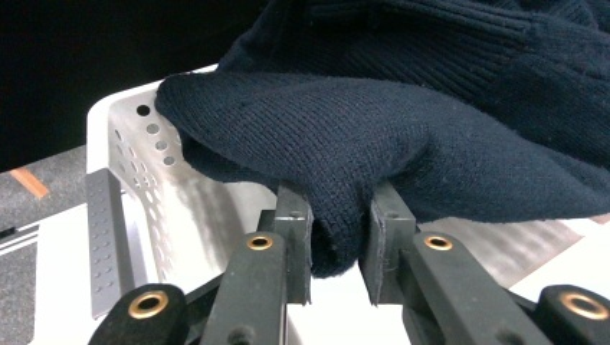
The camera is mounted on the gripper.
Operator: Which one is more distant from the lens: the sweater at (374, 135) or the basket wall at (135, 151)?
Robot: The basket wall.
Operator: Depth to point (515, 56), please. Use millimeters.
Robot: 120 millimeters.
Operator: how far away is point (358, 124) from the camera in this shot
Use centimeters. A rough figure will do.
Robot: 9 centimeters.
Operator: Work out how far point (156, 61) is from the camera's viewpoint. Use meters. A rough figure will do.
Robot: 0.97 meters.
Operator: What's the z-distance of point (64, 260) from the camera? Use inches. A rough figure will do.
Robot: 9 inches.
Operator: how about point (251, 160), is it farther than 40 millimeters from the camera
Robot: Yes.
